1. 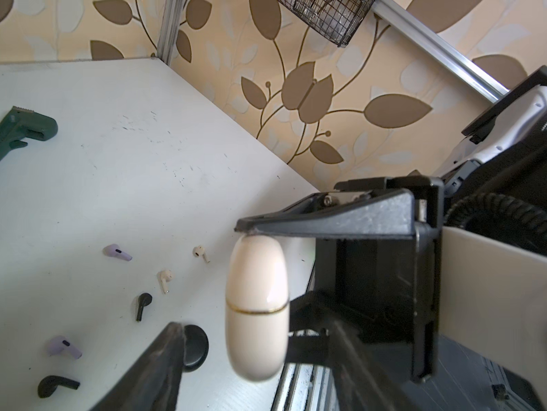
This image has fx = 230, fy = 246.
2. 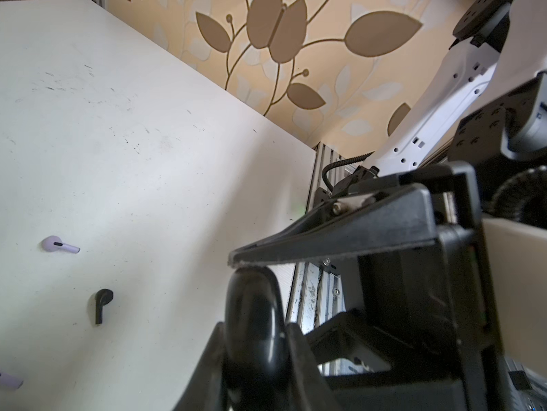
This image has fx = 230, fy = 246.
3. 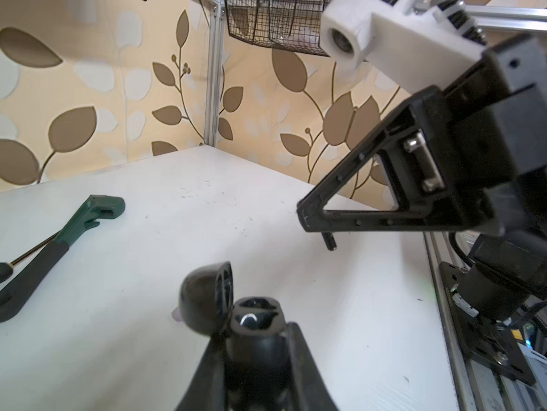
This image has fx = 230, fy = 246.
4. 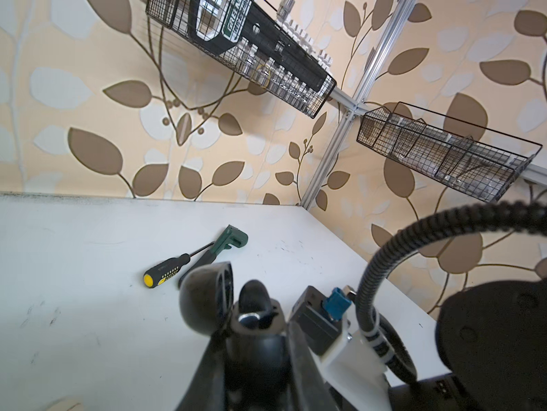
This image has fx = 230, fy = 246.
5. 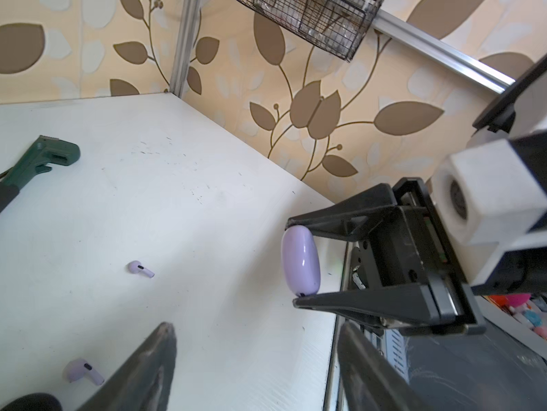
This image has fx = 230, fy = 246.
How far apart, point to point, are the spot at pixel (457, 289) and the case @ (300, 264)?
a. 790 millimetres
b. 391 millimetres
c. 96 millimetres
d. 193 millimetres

c.

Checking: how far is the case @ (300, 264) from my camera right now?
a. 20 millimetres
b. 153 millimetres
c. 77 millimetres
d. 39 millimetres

b.

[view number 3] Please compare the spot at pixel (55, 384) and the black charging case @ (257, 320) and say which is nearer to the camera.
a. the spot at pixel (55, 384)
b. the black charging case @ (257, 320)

b.

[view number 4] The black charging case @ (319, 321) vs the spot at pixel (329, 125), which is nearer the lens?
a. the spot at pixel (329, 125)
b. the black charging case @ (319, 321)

b.

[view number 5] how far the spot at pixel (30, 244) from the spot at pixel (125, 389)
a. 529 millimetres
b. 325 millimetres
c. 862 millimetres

b.

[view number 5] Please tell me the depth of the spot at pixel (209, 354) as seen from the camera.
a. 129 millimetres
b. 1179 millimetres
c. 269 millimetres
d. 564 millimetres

c.

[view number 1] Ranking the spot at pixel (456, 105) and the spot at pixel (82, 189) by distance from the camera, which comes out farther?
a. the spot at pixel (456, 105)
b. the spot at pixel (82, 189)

a.

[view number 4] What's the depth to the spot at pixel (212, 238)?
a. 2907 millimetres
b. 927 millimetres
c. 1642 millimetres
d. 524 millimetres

d.

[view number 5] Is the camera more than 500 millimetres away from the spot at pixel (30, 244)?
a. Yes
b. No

b.

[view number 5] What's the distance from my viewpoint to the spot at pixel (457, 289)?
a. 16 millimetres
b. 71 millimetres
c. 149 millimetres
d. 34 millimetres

c.

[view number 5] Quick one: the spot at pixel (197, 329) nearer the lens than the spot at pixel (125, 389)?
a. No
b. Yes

a.

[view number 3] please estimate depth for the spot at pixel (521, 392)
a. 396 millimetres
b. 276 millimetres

b.

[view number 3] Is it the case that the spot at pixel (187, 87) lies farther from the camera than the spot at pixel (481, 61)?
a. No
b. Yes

b.

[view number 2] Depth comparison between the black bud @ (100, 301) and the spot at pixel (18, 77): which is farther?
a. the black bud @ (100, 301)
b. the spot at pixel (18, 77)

b.

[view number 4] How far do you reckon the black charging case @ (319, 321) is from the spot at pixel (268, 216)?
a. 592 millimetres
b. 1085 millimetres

a.

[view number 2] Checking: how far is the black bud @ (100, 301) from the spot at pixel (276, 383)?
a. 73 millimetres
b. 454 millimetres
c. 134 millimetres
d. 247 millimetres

d.

